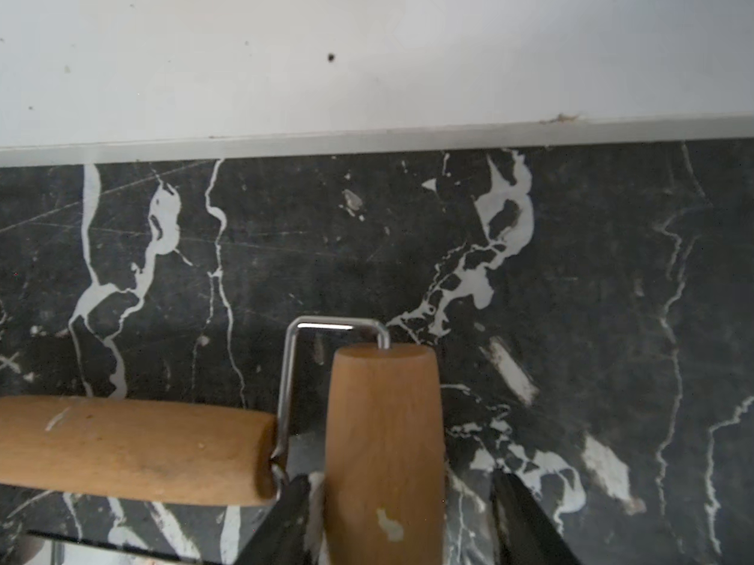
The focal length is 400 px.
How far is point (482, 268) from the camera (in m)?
0.120
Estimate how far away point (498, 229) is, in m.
0.120
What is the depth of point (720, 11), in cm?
10.1
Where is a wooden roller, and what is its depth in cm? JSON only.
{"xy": [390, 523], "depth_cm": 8.6}
